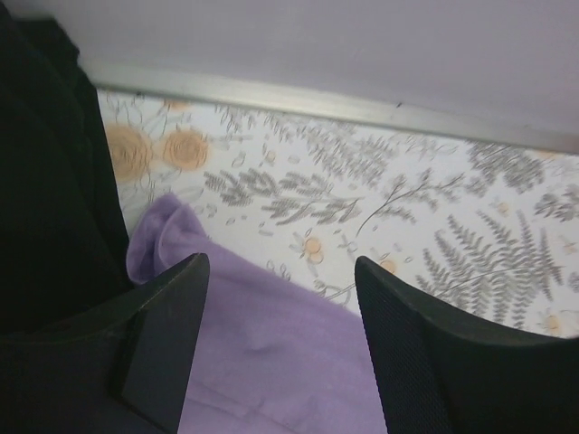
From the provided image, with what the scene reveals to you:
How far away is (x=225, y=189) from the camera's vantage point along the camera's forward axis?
0.759 ft

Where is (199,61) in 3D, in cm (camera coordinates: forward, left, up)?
(24.9, 5.9, 11.2)

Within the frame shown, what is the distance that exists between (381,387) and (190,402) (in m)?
0.134

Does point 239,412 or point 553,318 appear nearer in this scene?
point 239,412

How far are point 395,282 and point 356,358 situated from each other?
14.4cm

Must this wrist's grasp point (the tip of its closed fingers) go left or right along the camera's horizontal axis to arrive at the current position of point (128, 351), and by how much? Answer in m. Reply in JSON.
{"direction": "left", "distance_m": 0.032}

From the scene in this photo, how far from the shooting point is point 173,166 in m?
0.225

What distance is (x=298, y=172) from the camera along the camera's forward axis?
248 mm

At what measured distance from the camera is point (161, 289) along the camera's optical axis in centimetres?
10.1

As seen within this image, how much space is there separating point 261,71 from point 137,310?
0.719ft

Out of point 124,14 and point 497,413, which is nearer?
point 497,413

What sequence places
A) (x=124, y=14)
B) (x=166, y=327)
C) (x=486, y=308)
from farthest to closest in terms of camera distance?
(x=486, y=308) → (x=124, y=14) → (x=166, y=327)

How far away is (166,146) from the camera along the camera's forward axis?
226 millimetres

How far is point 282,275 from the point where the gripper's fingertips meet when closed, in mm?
83

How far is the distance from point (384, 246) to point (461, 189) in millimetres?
89

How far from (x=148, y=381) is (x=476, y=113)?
0.340 m

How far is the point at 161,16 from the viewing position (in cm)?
20.7

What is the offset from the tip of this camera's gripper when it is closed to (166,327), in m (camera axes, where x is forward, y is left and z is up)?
(-0.051, 0.031, -0.012)

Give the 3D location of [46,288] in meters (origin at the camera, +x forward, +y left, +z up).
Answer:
(0.158, 0.106, -0.031)

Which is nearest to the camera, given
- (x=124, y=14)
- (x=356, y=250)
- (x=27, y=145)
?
(x=27, y=145)

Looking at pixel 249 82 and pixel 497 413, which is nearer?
pixel 497 413

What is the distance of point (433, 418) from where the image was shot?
72 mm

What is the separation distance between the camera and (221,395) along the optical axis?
0.676 feet

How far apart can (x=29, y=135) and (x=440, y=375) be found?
0.623ft

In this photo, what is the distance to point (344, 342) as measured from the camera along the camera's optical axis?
0.233 m

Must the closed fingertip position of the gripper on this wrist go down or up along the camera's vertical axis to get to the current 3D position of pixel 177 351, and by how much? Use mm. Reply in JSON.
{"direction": "down", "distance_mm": 23}

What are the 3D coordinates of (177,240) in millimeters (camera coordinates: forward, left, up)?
(205, 61, -11)
